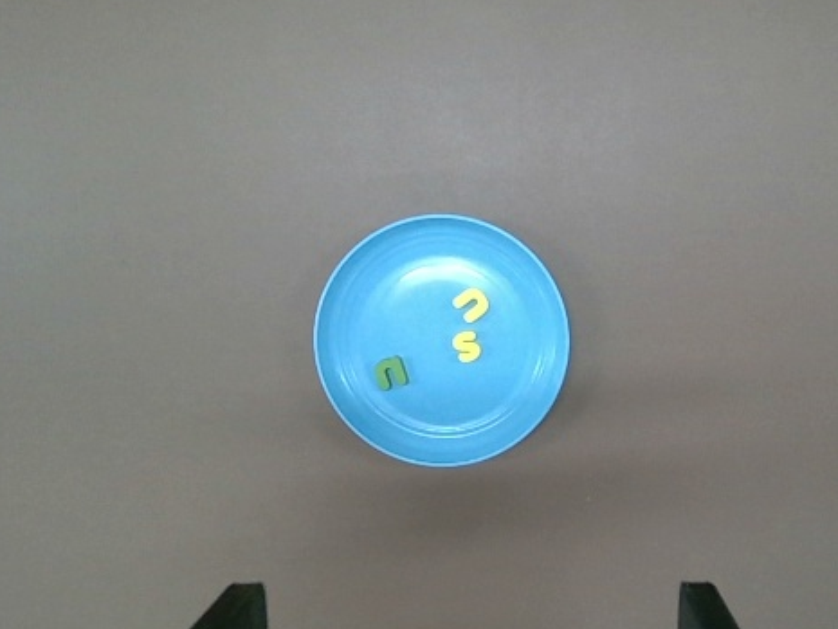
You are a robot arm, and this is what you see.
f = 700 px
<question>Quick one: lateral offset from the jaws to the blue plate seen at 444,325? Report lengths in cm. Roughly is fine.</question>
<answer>5 cm left</answer>
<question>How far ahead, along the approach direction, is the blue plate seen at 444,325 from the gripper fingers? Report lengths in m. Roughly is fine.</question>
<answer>0.40 m</answer>
